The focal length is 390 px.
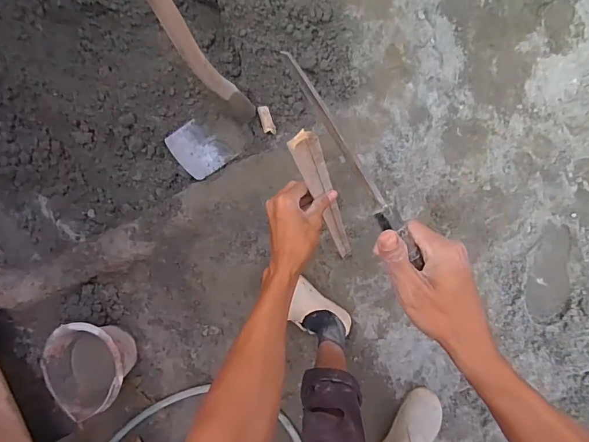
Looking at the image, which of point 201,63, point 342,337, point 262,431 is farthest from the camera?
point 342,337

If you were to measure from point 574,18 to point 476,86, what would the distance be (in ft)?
1.04

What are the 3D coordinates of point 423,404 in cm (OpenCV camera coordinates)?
(35.9, 51.2, 110.5)

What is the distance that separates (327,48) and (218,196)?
0.55m

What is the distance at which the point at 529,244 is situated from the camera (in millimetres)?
1161

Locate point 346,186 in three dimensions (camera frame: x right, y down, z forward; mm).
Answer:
(154, -101, 1162)

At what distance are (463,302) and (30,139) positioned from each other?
1.45 metres

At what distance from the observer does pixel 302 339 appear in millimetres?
1191

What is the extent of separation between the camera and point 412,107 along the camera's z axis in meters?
1.12

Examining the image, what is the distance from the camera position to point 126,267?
1.16 metres

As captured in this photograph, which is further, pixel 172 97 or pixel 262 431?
pixel 172 97

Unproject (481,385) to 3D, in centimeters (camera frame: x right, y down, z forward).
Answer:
(16.0, 14.1, 34.0)

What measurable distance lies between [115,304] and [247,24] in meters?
0.92

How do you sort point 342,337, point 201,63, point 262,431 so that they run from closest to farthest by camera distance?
1. point 262,431
2. point 201,63
3. point 342,337

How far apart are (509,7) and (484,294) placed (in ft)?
2.79

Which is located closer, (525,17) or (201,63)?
(201,63)

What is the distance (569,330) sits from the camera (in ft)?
3.59

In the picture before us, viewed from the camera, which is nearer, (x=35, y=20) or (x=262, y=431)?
(x=262, y=431)

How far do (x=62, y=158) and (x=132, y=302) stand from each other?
52.2cm

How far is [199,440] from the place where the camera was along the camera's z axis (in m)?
0.35

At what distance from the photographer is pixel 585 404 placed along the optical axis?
1087 mm

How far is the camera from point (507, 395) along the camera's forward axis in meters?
0.33

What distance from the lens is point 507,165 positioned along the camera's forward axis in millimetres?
1183
